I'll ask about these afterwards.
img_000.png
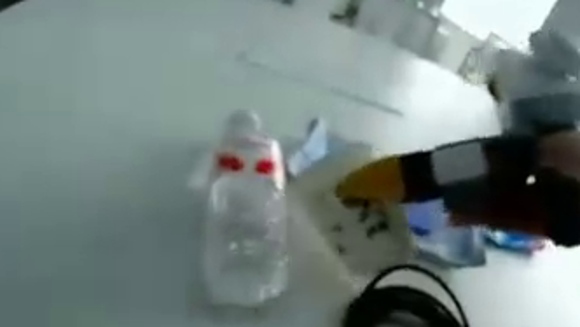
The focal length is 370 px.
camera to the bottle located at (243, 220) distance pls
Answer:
22.5 centimetres
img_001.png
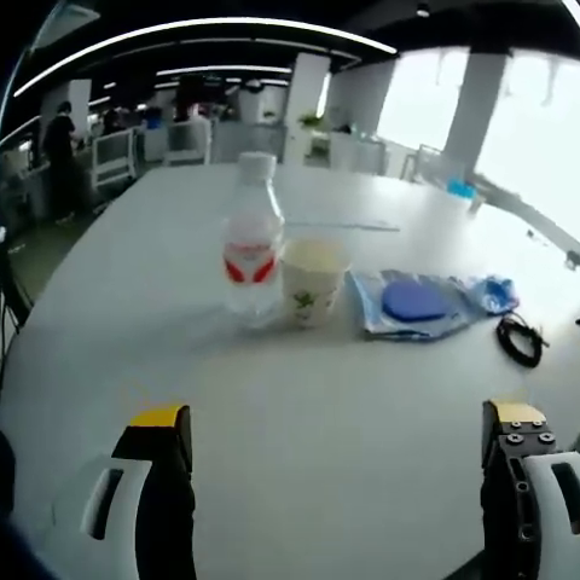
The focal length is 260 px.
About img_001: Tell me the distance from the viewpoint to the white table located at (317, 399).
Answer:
22.2 centimetres
